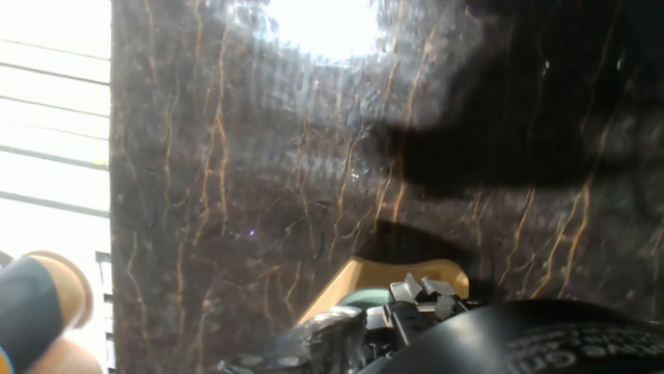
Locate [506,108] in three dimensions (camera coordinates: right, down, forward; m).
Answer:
(0.125, -0.061, 0.352)

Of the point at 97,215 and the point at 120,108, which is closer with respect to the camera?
the point at 120,108

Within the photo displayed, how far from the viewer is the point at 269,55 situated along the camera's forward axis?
0.354 metres

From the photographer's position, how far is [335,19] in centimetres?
34.2

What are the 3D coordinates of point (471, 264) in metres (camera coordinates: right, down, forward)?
(0.113, 0.063, 0.400)

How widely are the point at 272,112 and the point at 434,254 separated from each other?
0.178m

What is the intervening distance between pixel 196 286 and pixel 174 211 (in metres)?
0.075

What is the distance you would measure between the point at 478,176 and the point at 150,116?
0.873ft

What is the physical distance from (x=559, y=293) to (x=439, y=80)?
211 millimetres

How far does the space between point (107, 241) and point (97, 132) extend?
100 mm

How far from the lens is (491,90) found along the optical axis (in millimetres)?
349

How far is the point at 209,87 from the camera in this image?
36.6 cm

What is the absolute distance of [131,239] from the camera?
42.1cm

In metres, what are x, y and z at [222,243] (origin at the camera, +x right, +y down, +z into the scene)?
(-0.103, 0.047, 0.414)

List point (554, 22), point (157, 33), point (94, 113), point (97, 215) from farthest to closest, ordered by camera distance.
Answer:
point (97, 215) > point (94, 113) > point (157, 33) > point (554, 22)

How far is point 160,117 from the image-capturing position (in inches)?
14.90

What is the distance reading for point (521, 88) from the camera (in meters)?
0.347

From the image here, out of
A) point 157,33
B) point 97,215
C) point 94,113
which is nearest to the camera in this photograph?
point 157,33

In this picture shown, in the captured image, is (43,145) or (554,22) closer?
(554,22)

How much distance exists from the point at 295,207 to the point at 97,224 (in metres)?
0.181

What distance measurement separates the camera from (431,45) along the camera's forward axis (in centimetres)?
34.2

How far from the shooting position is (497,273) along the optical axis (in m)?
0.401

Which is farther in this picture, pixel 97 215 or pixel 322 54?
pixel 97 215
